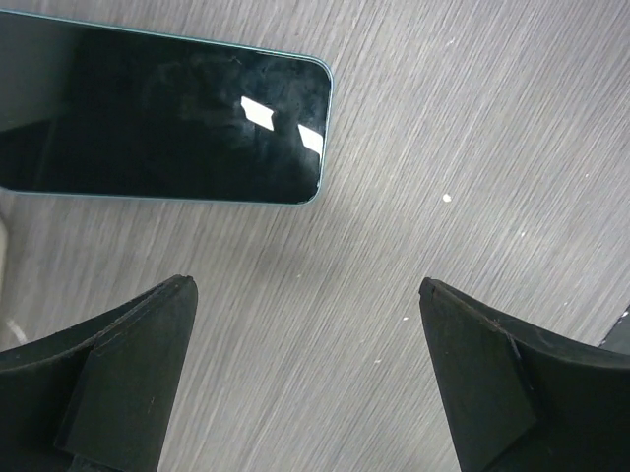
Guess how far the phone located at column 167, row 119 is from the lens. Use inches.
6.7in

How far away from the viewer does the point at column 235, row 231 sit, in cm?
20.2cm

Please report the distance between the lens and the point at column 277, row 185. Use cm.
19.2cm

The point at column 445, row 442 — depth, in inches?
11.7in

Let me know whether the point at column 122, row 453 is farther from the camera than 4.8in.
no

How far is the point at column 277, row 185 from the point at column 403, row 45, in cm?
9.2cm

